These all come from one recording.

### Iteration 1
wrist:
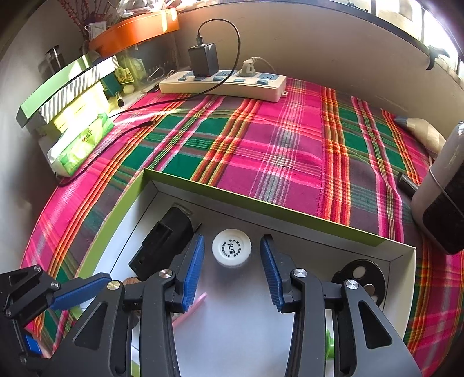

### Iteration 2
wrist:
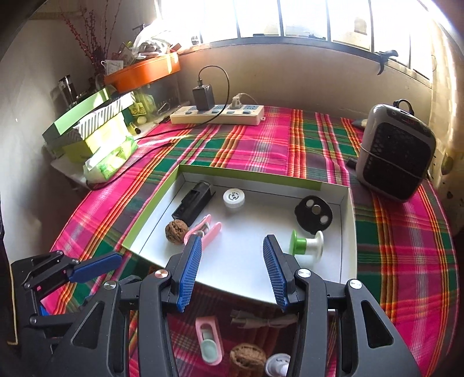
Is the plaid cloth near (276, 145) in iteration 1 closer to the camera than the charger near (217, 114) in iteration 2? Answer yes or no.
Yes

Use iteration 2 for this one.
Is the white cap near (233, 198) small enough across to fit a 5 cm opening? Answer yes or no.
Yes

